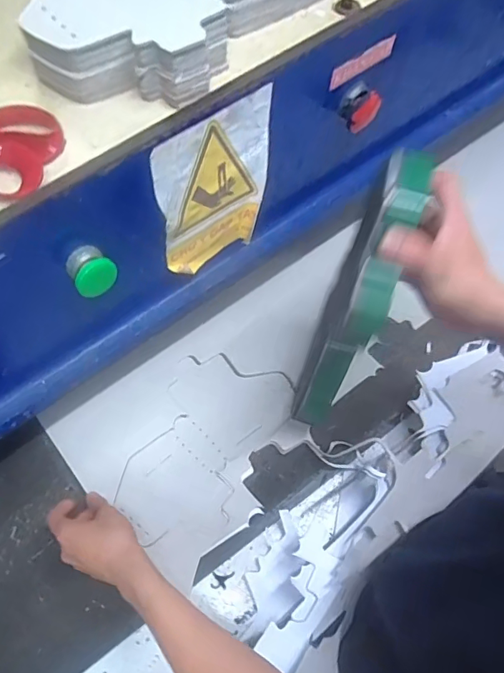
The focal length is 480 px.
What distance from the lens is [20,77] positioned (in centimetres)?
44.9

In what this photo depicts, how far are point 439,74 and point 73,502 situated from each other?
2.236ft

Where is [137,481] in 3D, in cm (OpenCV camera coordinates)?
(-14.6, 18.7, 58.3)

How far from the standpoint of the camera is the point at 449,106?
2.355ft

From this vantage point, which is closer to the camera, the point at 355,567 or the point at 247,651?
the point at 247,651

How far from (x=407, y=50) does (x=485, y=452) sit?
45.3 centimetres

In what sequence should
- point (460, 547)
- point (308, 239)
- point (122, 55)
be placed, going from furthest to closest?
point (308, 239) → point (122, 55) → point (460, 547)

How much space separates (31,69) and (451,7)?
1.357 feet

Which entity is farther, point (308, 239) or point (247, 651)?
point (308, 239)

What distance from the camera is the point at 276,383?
661 mm

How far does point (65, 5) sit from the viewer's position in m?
0.47

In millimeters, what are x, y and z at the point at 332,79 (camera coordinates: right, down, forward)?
(74, -235, 517)

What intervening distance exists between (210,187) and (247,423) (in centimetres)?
29.2

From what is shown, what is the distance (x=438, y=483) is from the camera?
58.3cm

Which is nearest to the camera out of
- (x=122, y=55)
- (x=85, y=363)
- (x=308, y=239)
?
(x=122, y=55)

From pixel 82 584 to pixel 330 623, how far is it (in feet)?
0.97

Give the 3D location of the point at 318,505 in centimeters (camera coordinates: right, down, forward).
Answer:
(8.6, 22.1, 60.0)

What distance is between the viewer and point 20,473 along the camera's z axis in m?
0.58

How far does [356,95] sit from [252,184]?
0.436 feet

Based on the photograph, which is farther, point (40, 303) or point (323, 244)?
point (323, 244)

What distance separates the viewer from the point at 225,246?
57.5cm

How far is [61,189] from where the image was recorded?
0.38 meters

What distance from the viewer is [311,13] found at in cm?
50.0
